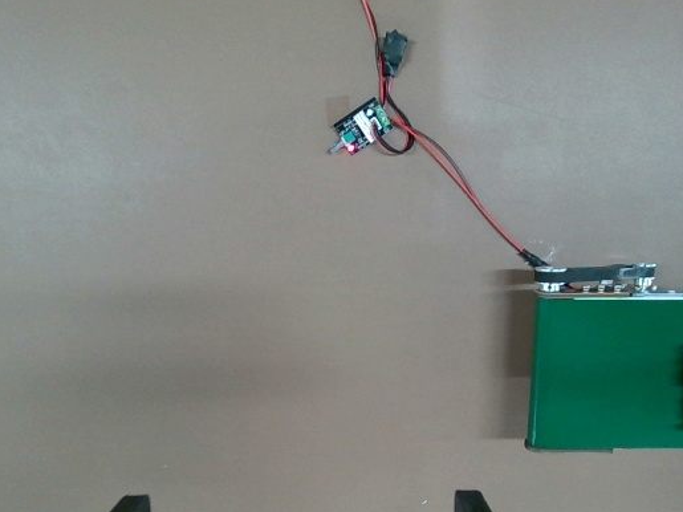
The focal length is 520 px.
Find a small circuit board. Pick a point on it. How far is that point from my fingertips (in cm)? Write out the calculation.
Where the fingertips would meet: at (306, 505), depth ≈ 16.4 cm
Small circuit board: at (368, 122), depth ≈ 50.2 cm
Ahead = object depth − fingertip depth = 50.2 − 16.4 = 33.8 cm
Right of the fingertips ≈ 3.9 cm
Down from the fingertips ≈ -24.6 cm
Total distance = √(ahead² + right² + down²) = √(33.8² + 3.9² + (-24.6)²) = 42.0 cm
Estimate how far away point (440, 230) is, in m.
0.530
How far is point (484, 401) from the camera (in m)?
0.565
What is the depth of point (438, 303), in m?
0.545
